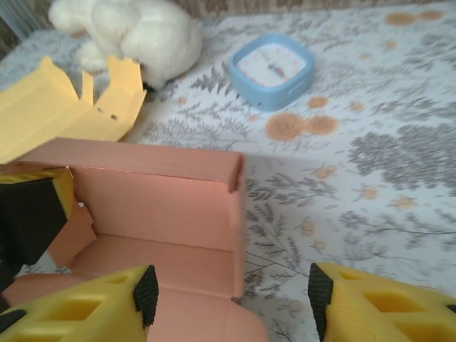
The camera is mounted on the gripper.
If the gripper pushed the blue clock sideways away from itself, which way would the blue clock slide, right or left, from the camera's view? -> right
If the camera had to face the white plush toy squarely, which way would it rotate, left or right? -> left
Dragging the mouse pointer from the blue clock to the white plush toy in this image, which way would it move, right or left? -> left
